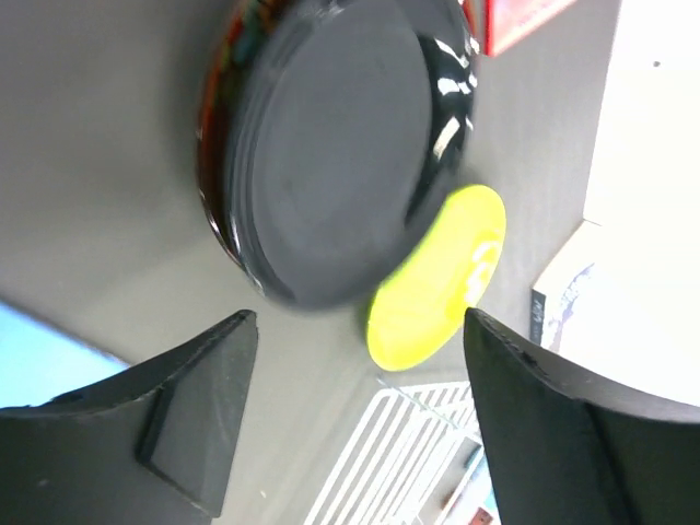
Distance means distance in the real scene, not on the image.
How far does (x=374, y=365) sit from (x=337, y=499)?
17.2 centimetres

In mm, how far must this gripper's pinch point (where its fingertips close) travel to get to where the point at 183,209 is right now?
80

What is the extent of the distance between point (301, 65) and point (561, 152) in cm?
33.2

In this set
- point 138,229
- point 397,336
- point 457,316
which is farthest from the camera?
point 457,316

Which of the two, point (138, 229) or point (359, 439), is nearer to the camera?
point (138, 229)

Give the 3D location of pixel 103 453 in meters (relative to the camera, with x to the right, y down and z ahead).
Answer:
(-0.038, 0.028, 0.063)

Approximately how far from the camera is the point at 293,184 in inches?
7.19

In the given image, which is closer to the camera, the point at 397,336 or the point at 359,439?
the point at 397,336

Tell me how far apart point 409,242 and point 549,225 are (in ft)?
0.995

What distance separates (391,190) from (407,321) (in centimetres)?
13.3

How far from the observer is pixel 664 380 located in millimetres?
743

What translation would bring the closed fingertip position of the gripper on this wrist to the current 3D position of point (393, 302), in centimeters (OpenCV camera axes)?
(2.6, 0.9, 15.6)

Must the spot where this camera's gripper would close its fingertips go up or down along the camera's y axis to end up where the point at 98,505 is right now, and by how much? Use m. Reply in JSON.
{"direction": "down", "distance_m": 0.019}

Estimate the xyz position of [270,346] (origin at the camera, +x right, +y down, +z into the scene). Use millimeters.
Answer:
(-47, 46, 238)

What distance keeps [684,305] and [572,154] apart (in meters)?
0.313

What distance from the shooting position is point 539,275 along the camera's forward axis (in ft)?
1.790

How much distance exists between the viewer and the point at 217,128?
137 millimetres

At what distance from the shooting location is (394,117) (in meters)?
0.205

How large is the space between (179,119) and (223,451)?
10.9 cm

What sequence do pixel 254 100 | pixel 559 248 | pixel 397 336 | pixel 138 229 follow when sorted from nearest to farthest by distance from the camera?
1. pixel 254 100
2. pixel 138 229
3. pixel 397 336
4. pixel 559 248

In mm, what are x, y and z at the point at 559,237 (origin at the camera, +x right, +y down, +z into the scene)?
(256, -32, 533)

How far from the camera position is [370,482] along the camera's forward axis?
46.1 centimetres

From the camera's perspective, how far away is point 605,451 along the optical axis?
60 millimetres

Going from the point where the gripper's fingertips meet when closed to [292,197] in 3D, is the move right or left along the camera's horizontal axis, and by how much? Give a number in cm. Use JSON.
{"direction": "left", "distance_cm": 2.8}

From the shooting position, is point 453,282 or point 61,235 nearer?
point 61,235

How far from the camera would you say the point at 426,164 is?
0.775 ft

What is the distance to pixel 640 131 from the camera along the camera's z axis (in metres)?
0.425
